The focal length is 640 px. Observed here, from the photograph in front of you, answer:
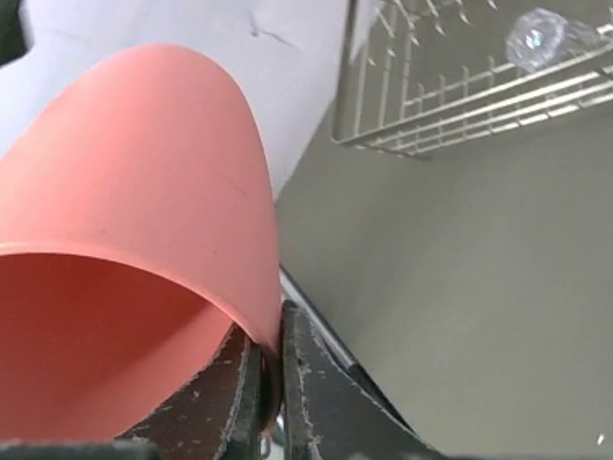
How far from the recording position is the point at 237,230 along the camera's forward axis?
5.12 inches

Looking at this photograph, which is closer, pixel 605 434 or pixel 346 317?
pixel 605 434

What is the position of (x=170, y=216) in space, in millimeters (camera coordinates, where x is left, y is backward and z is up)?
(25, -118, 3)

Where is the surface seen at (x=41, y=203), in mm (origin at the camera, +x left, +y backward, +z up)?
(47, -112, 5)

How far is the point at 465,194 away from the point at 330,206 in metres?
0.214

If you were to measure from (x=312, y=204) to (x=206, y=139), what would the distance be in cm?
69.6

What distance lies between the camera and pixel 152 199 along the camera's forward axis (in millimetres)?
119

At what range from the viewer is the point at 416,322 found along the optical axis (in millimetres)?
641

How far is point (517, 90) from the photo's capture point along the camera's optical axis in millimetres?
597

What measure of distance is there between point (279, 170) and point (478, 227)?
16.59 inches

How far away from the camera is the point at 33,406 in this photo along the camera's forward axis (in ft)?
0.500

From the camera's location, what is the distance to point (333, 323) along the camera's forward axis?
29.12 inches

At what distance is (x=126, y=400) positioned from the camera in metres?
0.164

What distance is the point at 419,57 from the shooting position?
72.6 centimetres

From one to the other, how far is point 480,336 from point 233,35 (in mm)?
512

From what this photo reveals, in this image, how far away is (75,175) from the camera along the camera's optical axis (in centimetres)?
12.0

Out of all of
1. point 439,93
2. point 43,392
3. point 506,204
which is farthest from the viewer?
point 439,93

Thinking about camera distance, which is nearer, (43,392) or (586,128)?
(43,392)

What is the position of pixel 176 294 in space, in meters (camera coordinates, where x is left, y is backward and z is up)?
(0.038, -0.184, -0.019)

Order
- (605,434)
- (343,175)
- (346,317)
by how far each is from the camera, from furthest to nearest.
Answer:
(343,175)
(346,317)
(605,434)

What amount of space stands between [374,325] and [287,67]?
1.325ft

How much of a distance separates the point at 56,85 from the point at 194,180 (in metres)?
0.734
